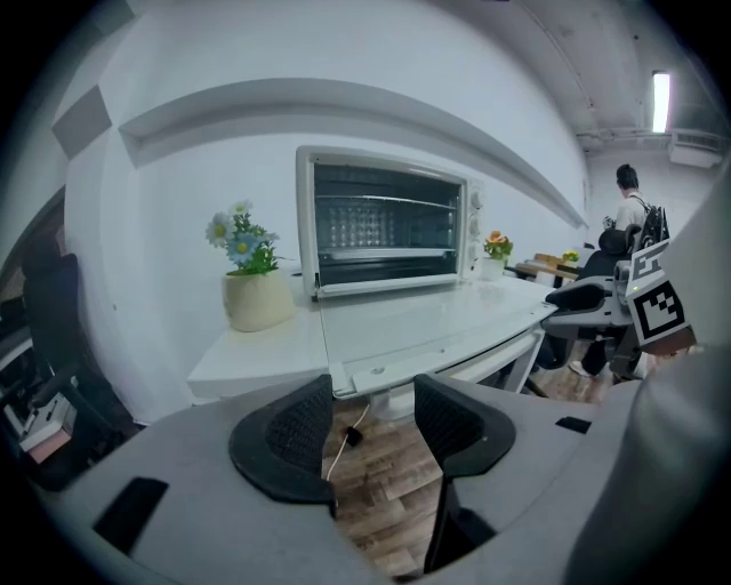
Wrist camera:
Depth of the flower pot at (x=257, y=298) from the viewer, in cm? Leave out the unit. Answer: 20.0
The toaster oven at (x=383, y=223) is how far from the camera, in cm? Leave out the unit. Answer: 53.4
Where along the depth axis is point (x=332, y=246), counting from the camera, in cm? Leave out the unit. Answer: 50.5
Any idea how far the toaster oven at (x=383, y=223) is from point (x=374, y=298), in cm? Leave out the unit. Answer: 31.0
